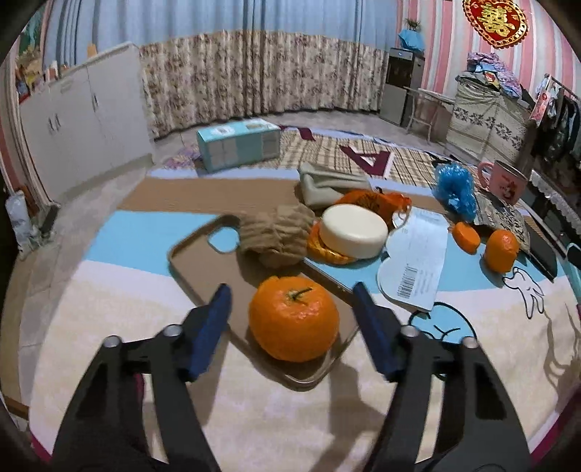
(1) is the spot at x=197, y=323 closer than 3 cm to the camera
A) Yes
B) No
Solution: B) No
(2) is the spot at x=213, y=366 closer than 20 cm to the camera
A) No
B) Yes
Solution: B) Yes
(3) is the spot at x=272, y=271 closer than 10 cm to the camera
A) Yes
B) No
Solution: B) No
